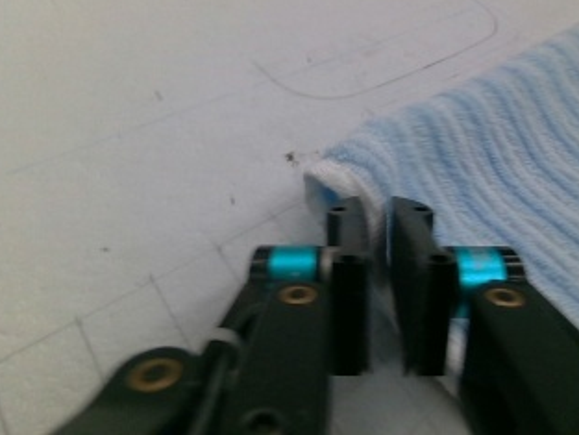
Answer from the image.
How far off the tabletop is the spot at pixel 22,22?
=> 0.0 cm
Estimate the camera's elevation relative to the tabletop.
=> 10.9 cm
